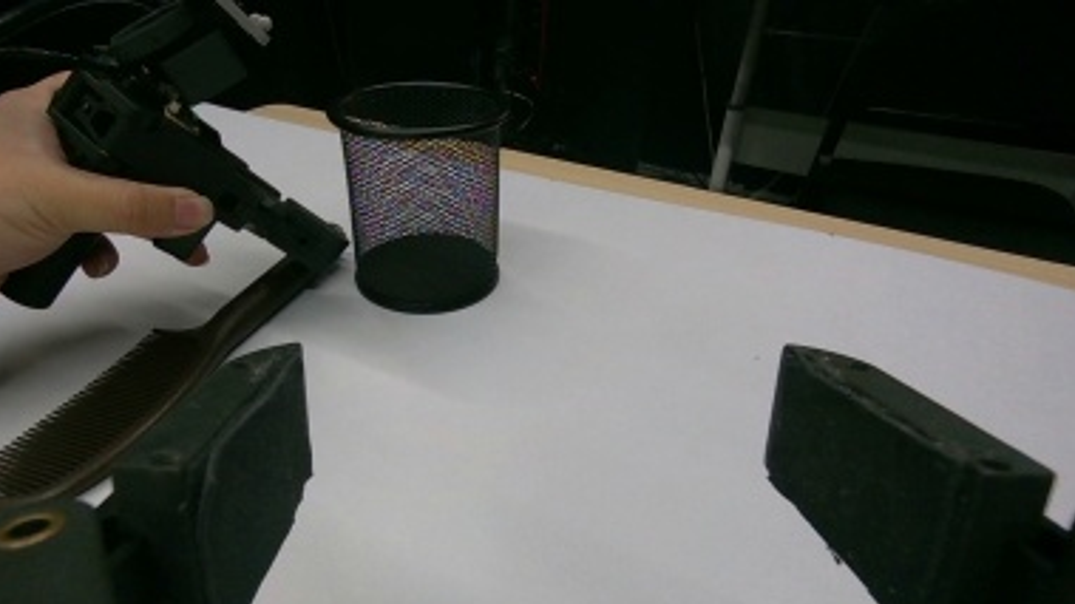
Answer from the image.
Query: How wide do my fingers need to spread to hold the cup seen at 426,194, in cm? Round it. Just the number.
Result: 7
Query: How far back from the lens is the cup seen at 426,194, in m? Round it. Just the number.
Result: 0.29
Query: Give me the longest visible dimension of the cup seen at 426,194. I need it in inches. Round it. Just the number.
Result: 5
